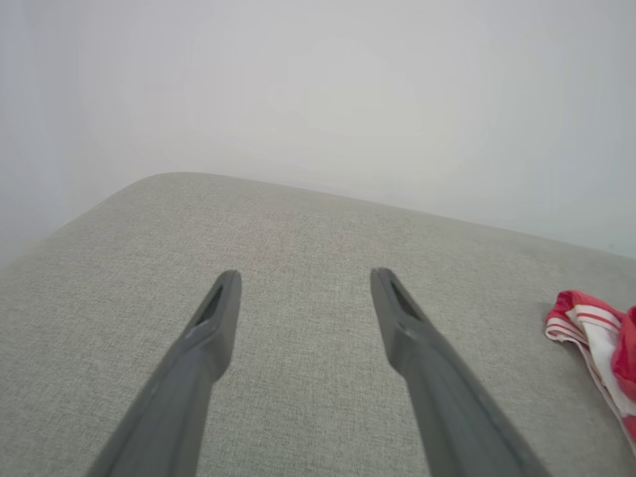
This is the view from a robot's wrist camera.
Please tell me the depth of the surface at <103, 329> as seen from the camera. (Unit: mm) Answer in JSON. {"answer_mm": 229}
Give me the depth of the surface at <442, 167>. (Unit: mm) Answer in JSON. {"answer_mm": 623}
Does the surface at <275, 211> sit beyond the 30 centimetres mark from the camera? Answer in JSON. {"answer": true}
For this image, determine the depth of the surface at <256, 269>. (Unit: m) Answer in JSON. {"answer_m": 0.303}
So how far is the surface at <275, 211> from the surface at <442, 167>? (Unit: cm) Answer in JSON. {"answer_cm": 37.4}
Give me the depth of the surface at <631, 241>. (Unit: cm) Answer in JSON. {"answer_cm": 68.4}
